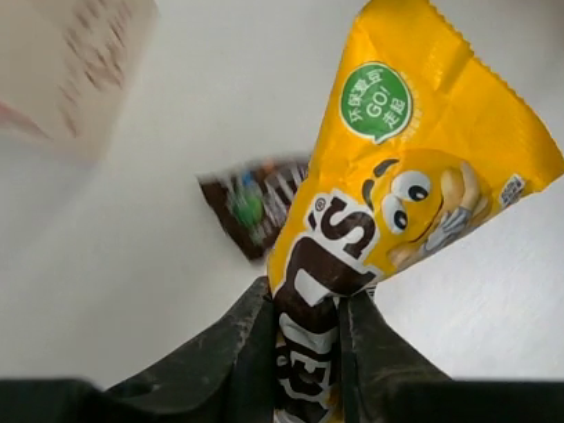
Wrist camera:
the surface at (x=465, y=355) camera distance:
33.6 centimetres
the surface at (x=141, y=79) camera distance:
37.4 centimetres
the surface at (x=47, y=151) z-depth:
36.4 centimetres
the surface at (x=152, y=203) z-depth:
35.8 centimetres
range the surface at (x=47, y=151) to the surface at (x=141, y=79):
7.6 centimetres
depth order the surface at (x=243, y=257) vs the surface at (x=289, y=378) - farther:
the surface at (x=243, y=257)
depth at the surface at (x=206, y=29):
38.1 centimetres
